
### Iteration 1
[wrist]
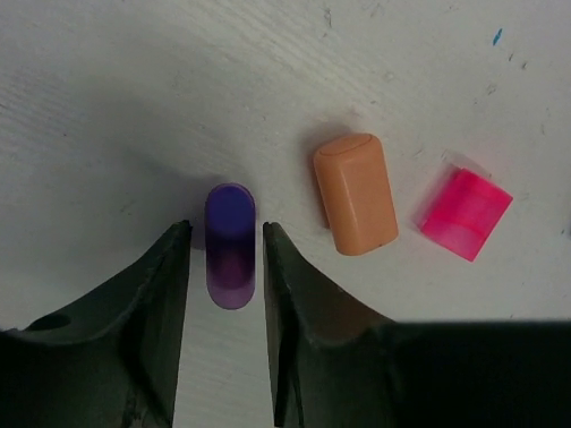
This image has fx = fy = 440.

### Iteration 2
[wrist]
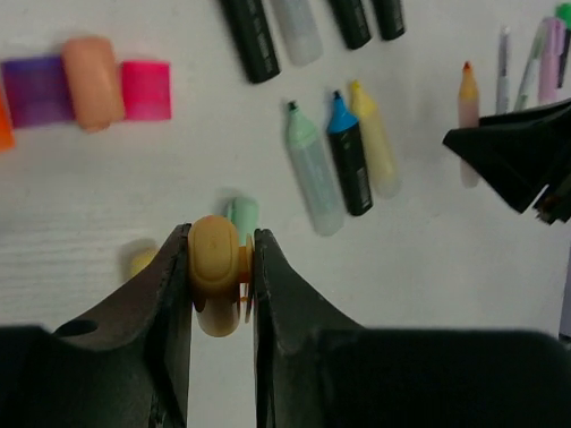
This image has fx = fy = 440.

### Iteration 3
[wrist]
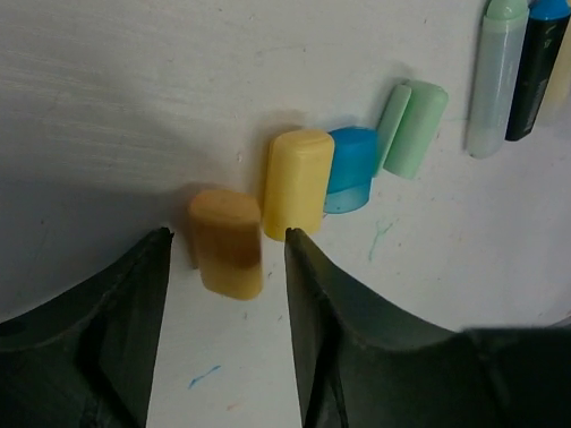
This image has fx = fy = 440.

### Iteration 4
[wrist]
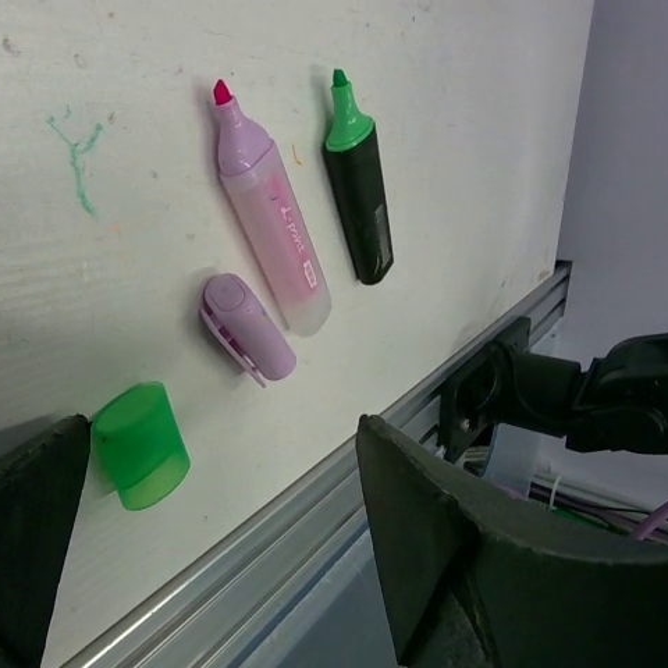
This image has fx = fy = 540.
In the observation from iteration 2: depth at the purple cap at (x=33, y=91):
19.5 cm
